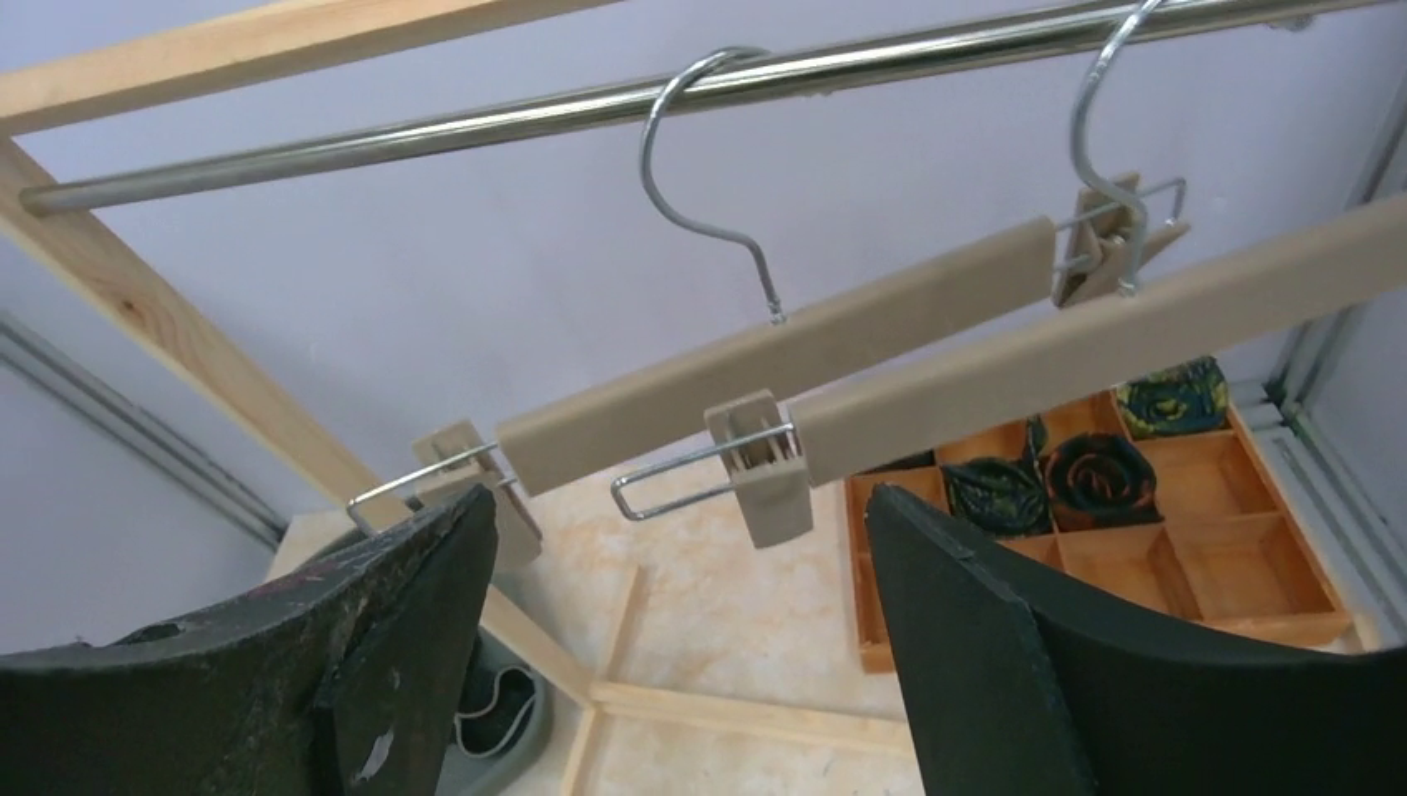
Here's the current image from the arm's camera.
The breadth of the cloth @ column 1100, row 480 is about 9 cm.
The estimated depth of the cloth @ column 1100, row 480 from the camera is 61 cm.
